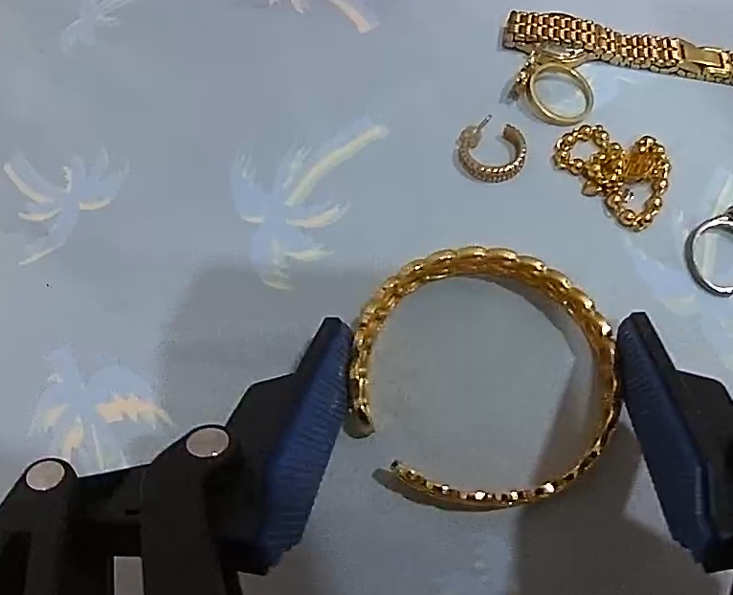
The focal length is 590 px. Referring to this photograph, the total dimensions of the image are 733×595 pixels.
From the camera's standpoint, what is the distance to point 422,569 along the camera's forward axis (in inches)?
4.45

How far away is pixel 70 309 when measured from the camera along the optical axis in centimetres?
14.7

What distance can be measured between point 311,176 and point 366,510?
0.09m

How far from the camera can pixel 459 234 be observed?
142 mm

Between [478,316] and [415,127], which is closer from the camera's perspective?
[478,316]

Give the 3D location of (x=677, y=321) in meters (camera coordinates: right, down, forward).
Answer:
(0.072, 0.008, 0.125)

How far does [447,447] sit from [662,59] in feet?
0.43

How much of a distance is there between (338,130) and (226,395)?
0.257 feet

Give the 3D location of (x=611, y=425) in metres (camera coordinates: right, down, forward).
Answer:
(0.050, 0.029, 0.115)

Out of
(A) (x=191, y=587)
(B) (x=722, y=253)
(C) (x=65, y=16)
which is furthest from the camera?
(C) (x=65, y=16)

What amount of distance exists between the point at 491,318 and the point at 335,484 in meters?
0.05

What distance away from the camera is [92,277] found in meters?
0.15

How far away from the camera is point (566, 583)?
107 millimetres

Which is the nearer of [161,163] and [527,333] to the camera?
[527,333]

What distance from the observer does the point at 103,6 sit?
0.20m

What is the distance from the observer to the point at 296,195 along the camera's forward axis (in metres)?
0.15

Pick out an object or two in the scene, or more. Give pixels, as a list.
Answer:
- gold braided bangle (480, 267)
- gold chain (614, 174)
- gold ring (558, 91)
- silver ring (721, 247)
- gold watch-band bracelet (625, 47)

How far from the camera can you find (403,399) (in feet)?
0.42
